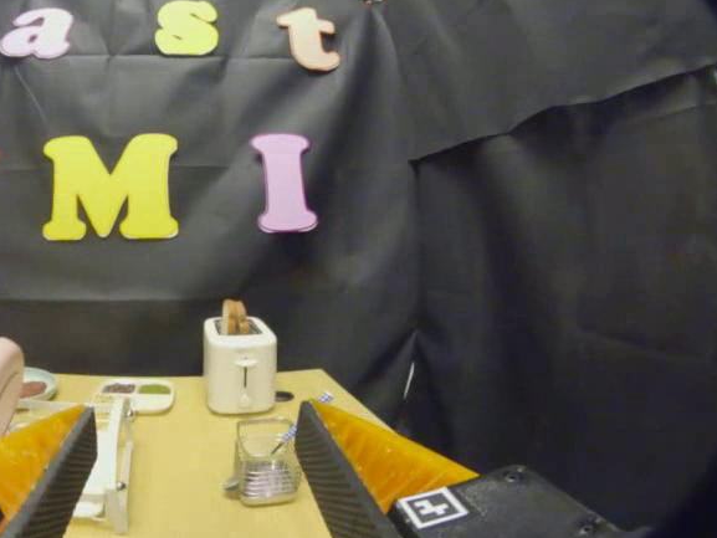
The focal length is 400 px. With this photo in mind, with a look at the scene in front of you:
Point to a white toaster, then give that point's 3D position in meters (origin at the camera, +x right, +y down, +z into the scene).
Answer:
(240,364), at (-0.191, 0.188, 0.641)

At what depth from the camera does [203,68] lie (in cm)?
90.6

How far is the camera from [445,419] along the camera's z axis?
1.049 metres

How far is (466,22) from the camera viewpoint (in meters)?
0.819

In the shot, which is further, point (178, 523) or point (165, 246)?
point (165, 246)

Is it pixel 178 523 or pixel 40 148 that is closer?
pixel 178 523

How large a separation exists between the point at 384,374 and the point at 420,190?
631 mm

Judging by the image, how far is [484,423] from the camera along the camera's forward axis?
2.953 ft

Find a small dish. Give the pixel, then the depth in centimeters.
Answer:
(37, 382), 58.8 centimeters

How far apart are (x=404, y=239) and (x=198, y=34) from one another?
906 millimetres

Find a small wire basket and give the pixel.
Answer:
(265, 462)

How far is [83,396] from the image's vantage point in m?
0.607

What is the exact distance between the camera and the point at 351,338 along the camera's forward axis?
1134 millimetres

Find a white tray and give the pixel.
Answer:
[134,395]

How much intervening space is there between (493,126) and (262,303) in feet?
2.527

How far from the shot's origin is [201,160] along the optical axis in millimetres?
919

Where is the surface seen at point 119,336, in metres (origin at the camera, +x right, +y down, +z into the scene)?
(-0.561, 0.196, 0.830)

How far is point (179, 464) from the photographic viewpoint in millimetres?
457

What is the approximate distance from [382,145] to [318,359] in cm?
72.5

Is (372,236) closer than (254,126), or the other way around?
(254,126)

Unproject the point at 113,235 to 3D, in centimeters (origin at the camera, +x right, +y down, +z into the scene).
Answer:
(-57.2, -9.2, 81.7)
